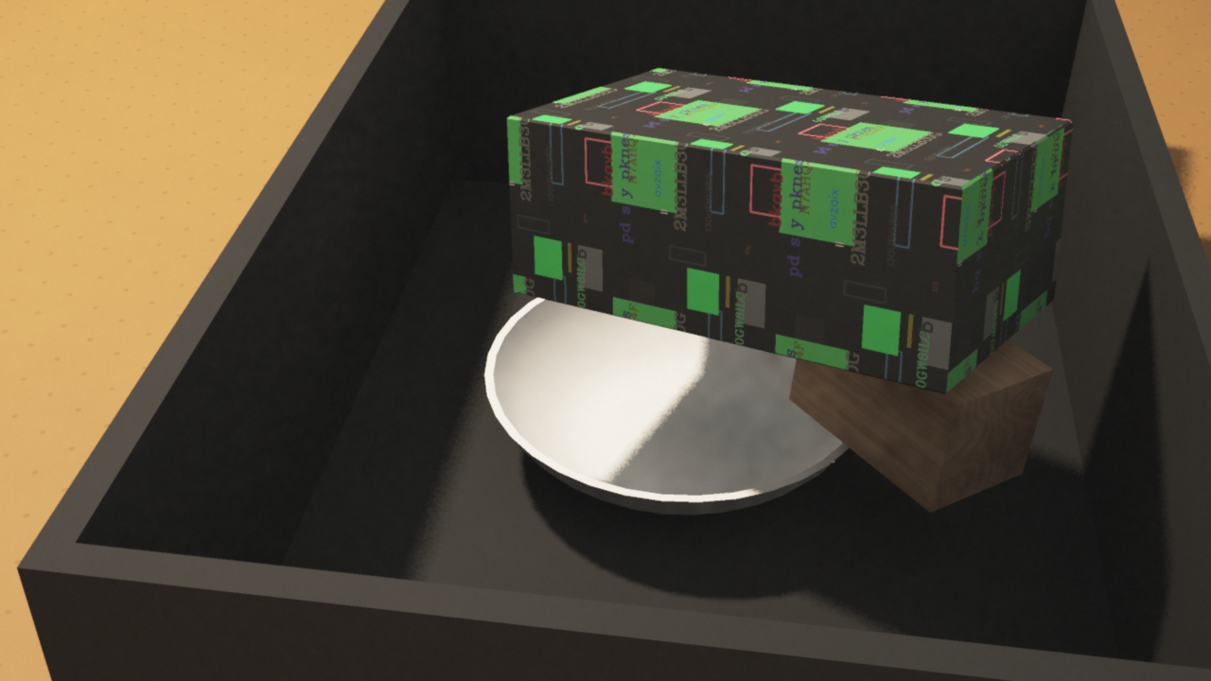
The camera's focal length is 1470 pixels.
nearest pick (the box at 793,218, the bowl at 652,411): The box
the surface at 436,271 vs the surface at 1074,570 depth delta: 14.5 cm
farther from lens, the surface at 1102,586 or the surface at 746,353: The surface at 746,353
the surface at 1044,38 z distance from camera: 63.7 cm
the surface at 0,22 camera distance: 86.8 cm
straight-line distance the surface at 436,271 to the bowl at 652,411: 13.9 cm
